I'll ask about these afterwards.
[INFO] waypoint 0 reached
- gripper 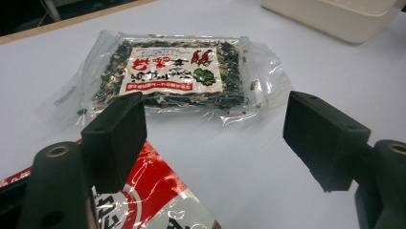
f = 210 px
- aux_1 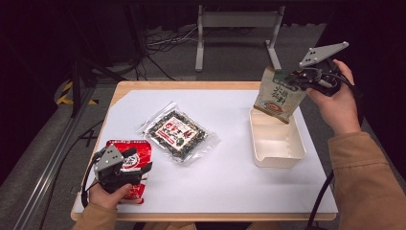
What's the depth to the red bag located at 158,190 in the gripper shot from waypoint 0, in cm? The depth is 17.8 cm.
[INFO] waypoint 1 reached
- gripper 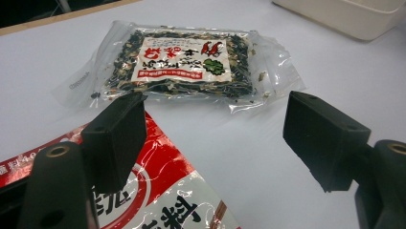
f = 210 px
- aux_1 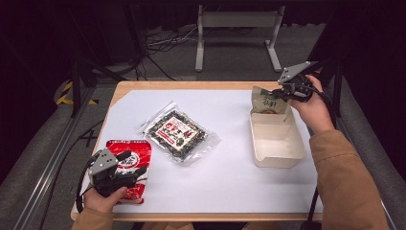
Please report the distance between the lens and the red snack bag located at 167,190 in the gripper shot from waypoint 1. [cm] It's 17.3 cm away.
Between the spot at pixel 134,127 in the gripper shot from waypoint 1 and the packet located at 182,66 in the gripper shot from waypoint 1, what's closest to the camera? The spot at pixel 134,127 in the gripper shot from waypoint 1 is nearer.
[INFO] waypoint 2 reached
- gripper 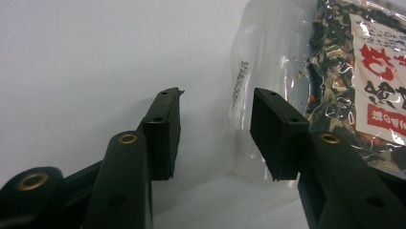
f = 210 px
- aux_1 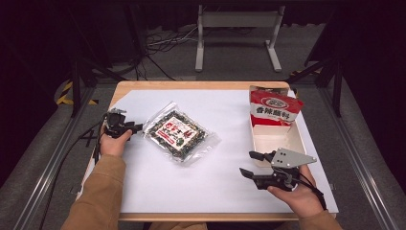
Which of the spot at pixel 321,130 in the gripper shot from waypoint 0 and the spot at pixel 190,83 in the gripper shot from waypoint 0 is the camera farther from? It would be the spot at pixel 190,83 in the gripper shot from waypoint 0.
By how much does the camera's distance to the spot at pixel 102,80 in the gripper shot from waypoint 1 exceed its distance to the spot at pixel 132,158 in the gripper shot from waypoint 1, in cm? Approximately 15.3 cm.
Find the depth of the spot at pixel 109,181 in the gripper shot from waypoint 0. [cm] That's 7.7 cm.
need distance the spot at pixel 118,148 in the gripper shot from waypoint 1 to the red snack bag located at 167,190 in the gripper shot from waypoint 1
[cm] Straight line: 10.8 cm.
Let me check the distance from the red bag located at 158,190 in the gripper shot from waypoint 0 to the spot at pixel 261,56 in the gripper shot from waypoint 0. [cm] approx 21.6 cm
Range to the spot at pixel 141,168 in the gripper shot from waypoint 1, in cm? Close to 18.6 cm.
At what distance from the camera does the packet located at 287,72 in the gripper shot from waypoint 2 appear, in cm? It's roughly 12.1 cm from the lens.
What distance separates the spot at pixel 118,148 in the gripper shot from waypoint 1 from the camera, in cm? The depth is 7.8 cm.
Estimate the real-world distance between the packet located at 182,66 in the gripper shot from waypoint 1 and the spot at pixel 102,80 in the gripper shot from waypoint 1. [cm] My estimate is 9.6 cm.
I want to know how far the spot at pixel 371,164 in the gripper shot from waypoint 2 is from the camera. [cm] 10.4 cm.
